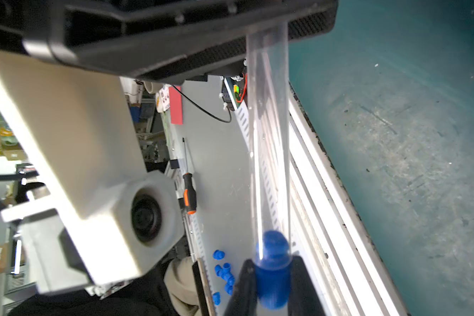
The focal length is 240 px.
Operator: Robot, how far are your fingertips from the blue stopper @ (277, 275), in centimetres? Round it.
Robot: The blue stopper @ (277, 275) lies roughly 2 centimetres from the fingertips.
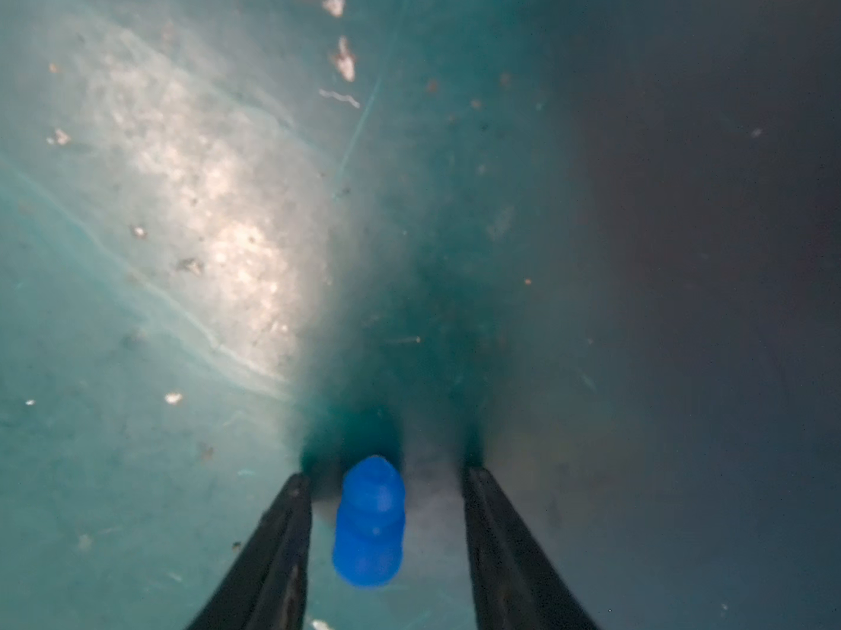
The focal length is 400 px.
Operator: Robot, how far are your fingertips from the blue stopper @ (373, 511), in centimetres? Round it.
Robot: The blue stopper @ (373, 511) lies roughly 1 centimetre from the fingertips.
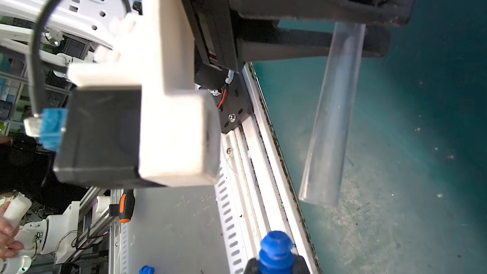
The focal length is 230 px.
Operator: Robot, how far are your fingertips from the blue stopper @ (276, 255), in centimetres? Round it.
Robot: The blue stopper @ (276, 255) lies roughly 2 centimetres from the fingertips.
